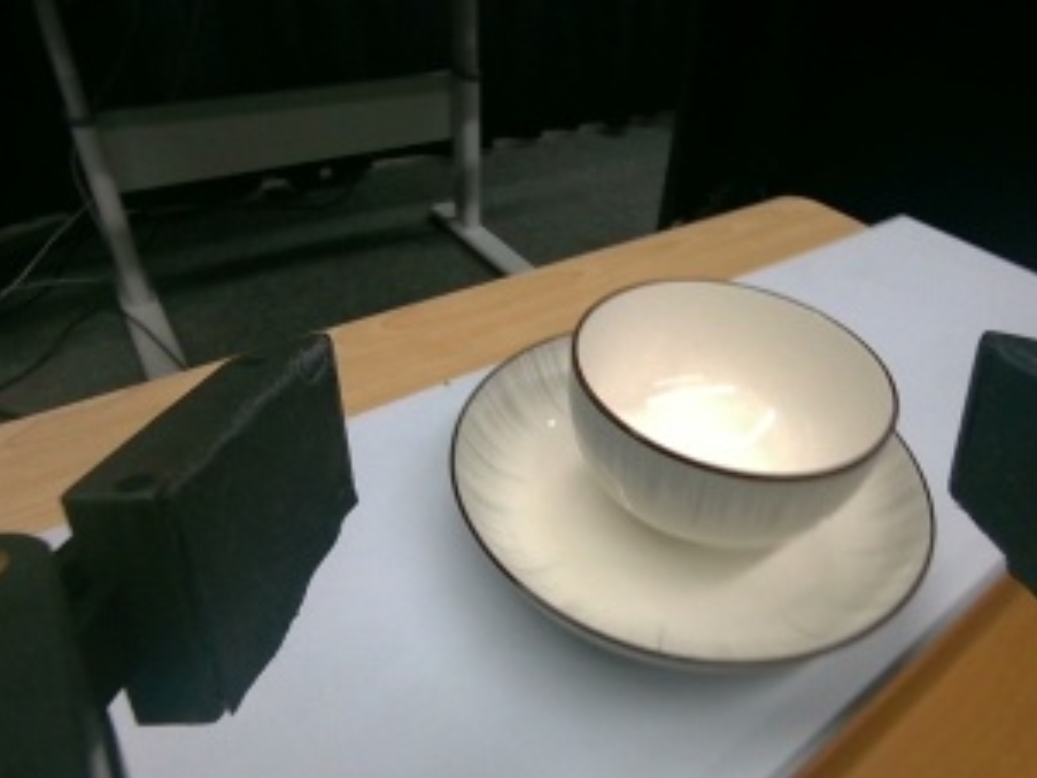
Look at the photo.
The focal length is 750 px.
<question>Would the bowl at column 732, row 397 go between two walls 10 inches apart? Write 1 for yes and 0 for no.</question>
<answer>1</answer>
